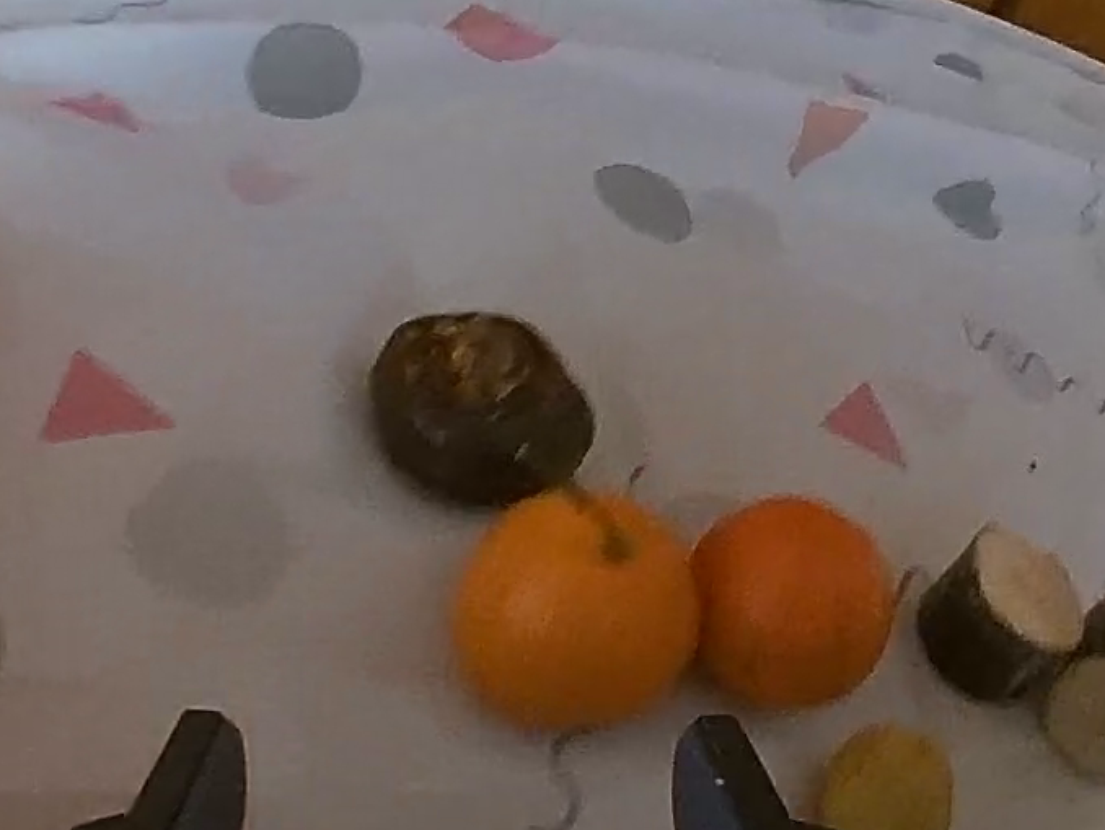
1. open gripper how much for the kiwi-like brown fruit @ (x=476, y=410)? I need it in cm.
To fit around the kiwi-like brown fruit @ (x=476, y=410), the fingers should spread 4.2cm.
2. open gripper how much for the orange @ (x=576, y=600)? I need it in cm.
To fit around the orange @ (x=576, y=600), the fingers should spread 4.0cm.
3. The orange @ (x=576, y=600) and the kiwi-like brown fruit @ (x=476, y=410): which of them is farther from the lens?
Of the orange @ (x=576, y=600) and the kiwi-like brown fruit @ (x=476, y=410), the camera is farther from the kiwi-like brown fruit.
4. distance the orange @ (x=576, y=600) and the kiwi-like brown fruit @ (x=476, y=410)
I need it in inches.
Between the orange @ (x=576, y=600) and the kiwi-like brown fruit @ (x=476, y=410), the distance is 1.9in.
